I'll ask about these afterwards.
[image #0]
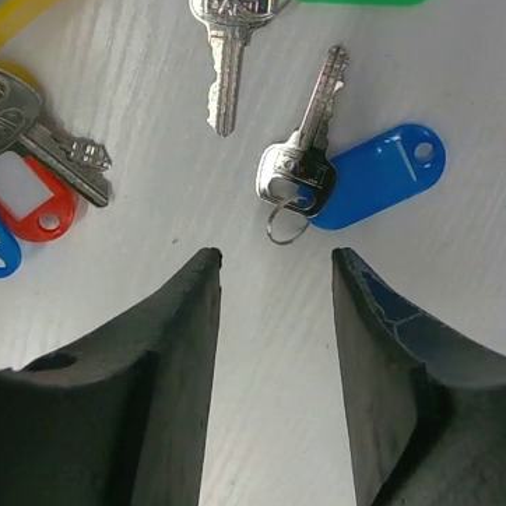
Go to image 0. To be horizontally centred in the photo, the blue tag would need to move left.
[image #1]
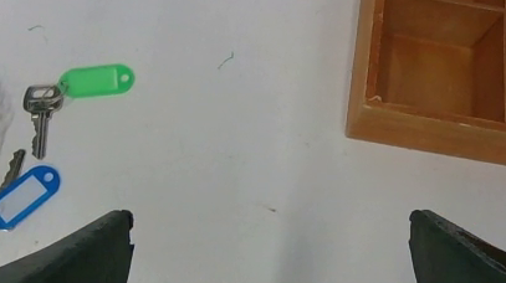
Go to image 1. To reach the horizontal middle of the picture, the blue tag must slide right.
